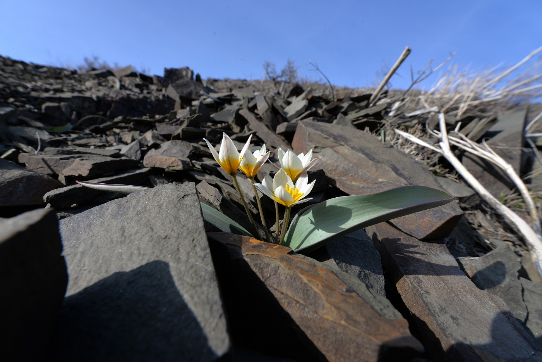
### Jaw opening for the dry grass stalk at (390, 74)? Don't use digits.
Ten millimetres

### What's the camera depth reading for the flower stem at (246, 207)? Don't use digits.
Two hundred four millimetres

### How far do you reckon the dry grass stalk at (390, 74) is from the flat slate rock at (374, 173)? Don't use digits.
Three hundred fifty-five millimetres

